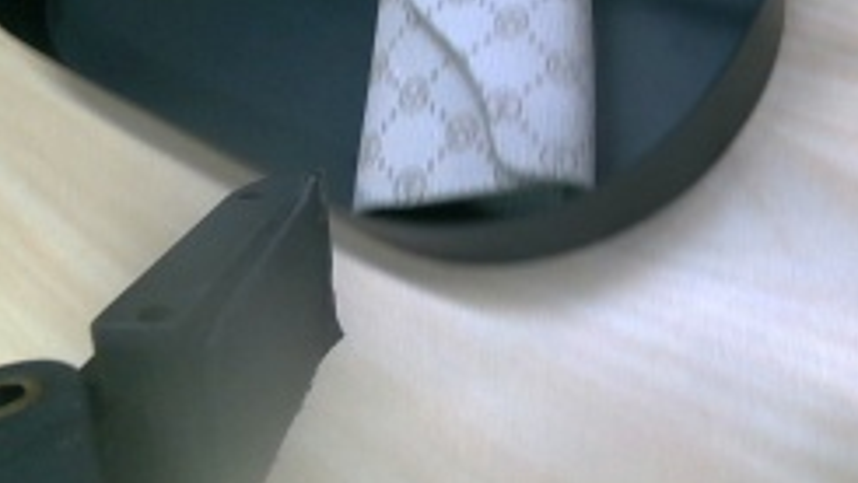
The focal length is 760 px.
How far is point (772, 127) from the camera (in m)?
0.186
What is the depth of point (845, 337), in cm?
16.2
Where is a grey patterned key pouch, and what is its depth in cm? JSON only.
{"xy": [478, 120], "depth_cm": 18.5}
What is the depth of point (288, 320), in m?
0.086
